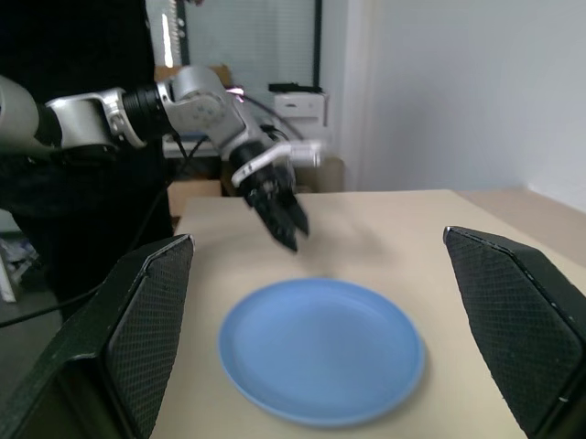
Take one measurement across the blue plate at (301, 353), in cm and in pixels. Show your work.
Actual size ≈ 18.0 cm
Edges: (219, 353), (425, 353)
Size in pixels = 425 - 219 = 206 px
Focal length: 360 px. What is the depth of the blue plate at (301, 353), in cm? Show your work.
Depth = focal length · actual size / size in pixels = 360 · 18.0 / 206 = 31.5 cm
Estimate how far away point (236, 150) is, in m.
0.423
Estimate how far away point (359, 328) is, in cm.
36.2
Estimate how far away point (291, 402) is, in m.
0.274
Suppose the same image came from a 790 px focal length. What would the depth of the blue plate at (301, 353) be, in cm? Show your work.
Depth = focal length · actual size / size in pixels = 790 · 18.0 / 206 = 69.0 cm
